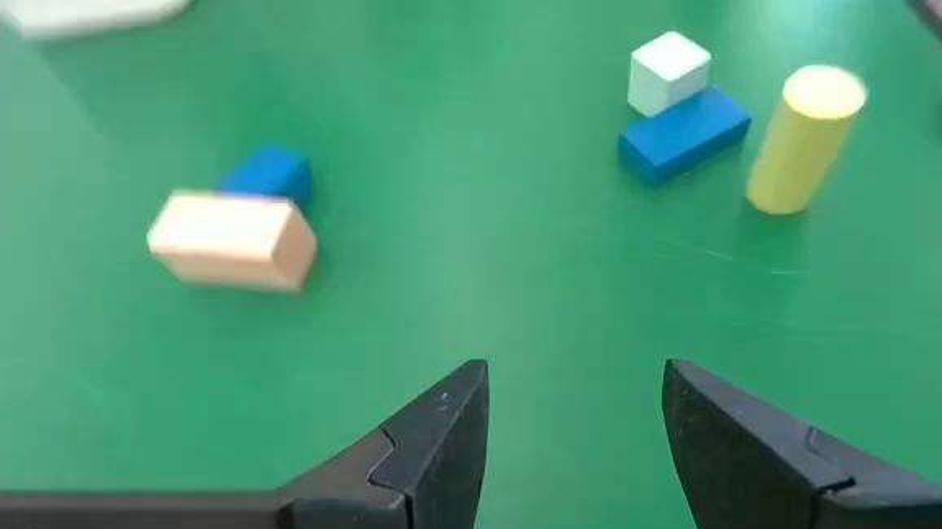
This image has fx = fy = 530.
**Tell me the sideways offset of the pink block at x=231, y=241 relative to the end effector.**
Left 0.139 metres

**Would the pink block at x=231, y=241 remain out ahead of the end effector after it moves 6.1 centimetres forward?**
Yes

